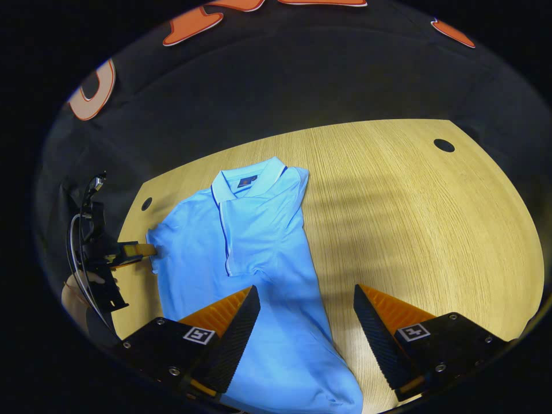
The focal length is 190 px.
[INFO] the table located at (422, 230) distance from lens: 19.4cm
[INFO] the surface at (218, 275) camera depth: 25.6cm
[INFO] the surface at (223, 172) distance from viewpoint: 40.6cm
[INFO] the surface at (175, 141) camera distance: 43.1cm
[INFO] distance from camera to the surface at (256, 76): 27.6cm
